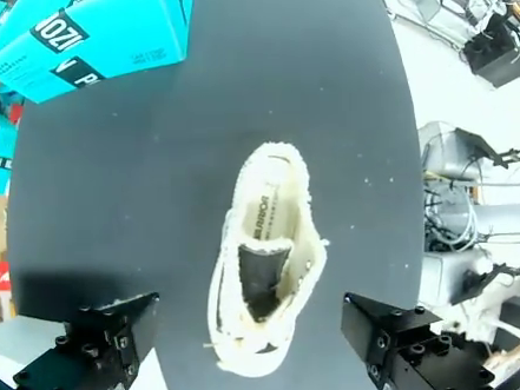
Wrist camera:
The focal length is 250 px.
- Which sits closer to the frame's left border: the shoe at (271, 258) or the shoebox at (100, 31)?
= the shoebox
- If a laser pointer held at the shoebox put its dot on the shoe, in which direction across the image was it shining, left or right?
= right
